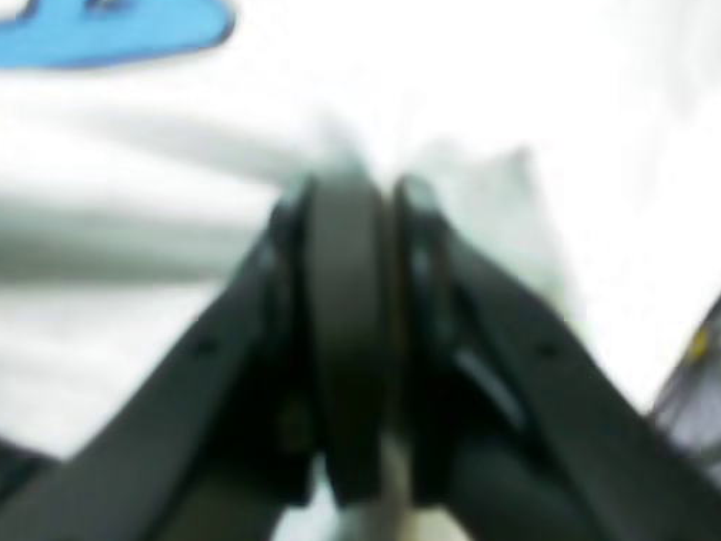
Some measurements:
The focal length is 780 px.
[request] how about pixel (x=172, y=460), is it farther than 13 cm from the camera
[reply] nope
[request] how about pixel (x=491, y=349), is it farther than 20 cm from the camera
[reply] nope
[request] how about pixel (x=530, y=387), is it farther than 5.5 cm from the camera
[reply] yep
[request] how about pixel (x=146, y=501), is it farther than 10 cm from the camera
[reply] nope
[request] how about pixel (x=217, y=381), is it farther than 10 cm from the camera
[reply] nope
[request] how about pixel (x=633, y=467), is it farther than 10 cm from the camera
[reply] nope
